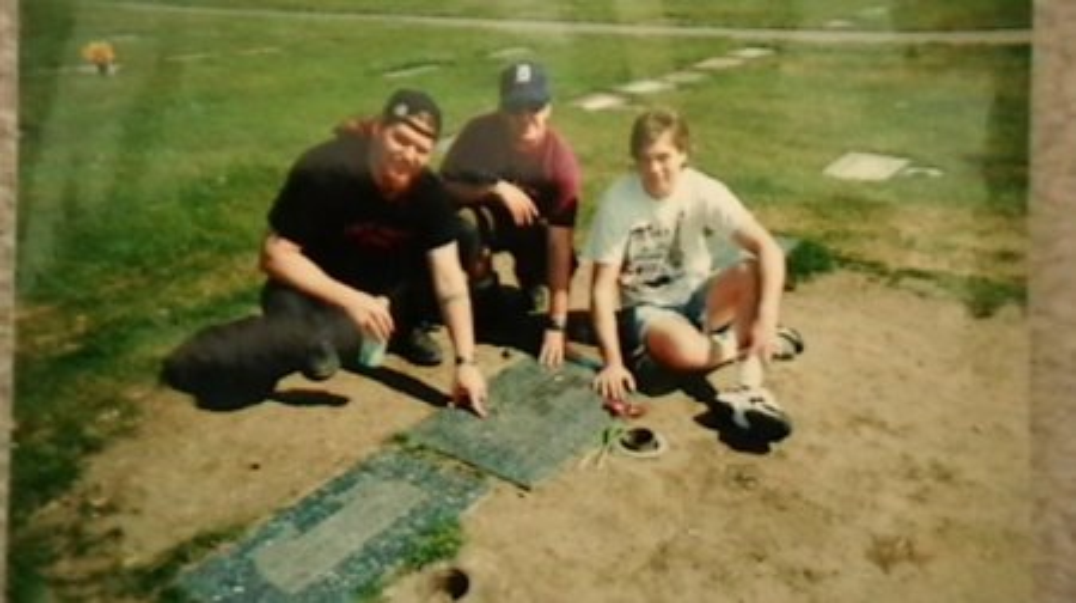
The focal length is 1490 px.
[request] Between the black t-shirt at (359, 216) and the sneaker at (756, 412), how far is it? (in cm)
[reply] 132 centimetres
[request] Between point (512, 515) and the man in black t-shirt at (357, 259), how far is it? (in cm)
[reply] 90 centimetres
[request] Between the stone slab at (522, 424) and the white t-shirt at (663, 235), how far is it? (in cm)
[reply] 72 centimetres
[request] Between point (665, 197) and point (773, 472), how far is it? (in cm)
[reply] 89 centimetres
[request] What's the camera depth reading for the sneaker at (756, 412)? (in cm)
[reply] 443 centimetres
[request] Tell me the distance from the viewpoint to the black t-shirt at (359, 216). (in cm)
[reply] 446 centimetres
